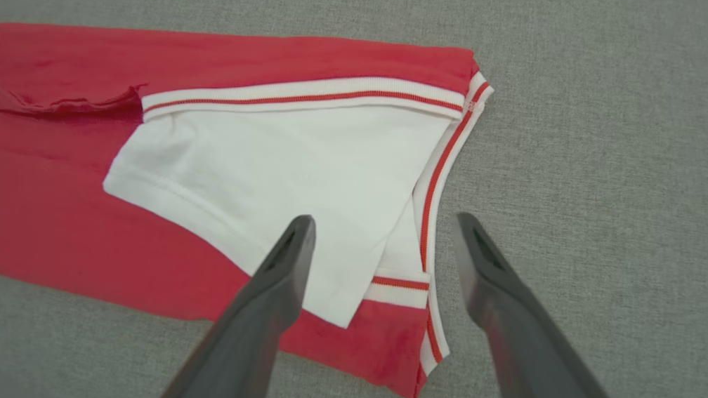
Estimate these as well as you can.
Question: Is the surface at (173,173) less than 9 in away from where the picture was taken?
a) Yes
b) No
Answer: a) Yes

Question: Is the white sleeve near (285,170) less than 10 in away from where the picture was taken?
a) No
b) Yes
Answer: b) Yes

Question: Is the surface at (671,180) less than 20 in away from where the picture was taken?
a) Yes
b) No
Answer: a) Yes

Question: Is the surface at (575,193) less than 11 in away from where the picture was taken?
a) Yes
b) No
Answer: a) Yes

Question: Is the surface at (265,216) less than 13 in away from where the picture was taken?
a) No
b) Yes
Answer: b) Yes

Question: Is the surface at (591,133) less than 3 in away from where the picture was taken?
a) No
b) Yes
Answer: a) No

